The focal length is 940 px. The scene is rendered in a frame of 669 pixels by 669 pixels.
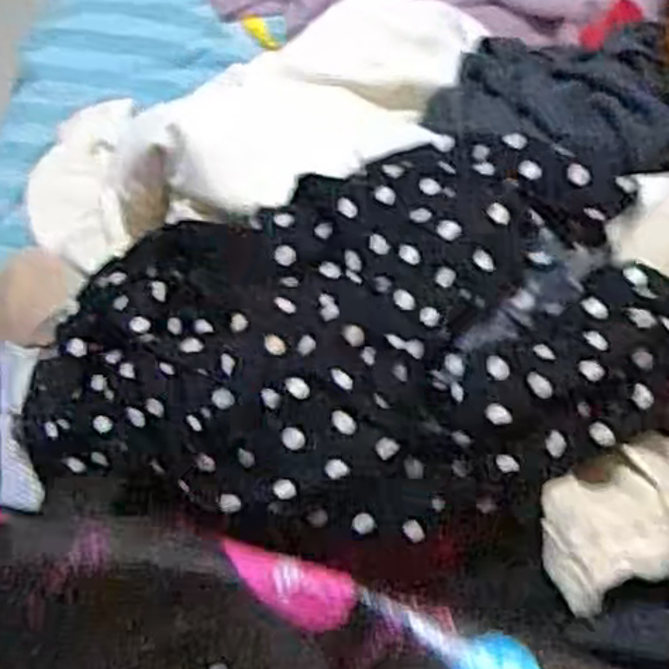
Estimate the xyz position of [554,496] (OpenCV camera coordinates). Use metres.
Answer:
(0.112, 0.083, 0.477)

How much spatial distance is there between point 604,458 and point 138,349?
26.6 cm

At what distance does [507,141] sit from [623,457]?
202 millimetres

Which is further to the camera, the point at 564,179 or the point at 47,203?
the point at 47,203

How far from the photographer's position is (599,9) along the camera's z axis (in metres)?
0.915

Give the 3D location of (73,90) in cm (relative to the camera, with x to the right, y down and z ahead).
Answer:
(-26.6, -24.9, 95.9)

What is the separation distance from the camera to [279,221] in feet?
1.884

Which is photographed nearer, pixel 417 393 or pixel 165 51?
pixel 417 393

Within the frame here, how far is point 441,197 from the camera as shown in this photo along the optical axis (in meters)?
0.548

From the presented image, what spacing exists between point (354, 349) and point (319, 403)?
0.114 feet

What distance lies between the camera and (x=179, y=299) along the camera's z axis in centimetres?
56.1

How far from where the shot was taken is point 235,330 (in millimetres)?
520

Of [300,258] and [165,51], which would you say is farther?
[165,51]

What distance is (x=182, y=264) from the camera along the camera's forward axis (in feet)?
1.910

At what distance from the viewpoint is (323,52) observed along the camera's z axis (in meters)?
0.734

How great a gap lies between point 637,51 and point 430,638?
1.496ft

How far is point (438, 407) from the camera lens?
1.629 feet

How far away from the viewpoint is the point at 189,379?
0.516m

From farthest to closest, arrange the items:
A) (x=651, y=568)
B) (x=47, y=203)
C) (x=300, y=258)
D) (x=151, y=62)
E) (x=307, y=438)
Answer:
(x=151, y=62) → (x=47, y=203) → (x=300, y=258) → (x=307, y=438) → (x=651, y=568)

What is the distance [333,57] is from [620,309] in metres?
0.348

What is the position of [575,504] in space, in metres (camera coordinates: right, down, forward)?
(0.121, 0.086, 0.468)

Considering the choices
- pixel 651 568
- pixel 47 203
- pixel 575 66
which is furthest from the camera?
pixel 47 203

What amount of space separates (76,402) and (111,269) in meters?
0.087
